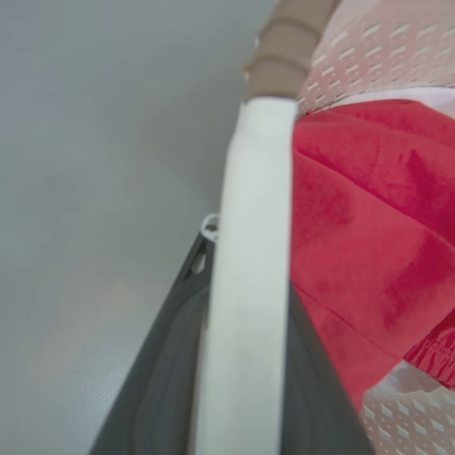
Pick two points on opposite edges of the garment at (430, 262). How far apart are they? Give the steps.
Physical size ≈ 13.9 cm
Endpoints: (428, 373), (435, 89)
Size in pixels = √((435 − 428)² + (373 − 89)²) = 284 px
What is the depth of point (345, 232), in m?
0.115
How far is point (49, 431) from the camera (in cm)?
19.2
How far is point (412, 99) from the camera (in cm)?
15.4
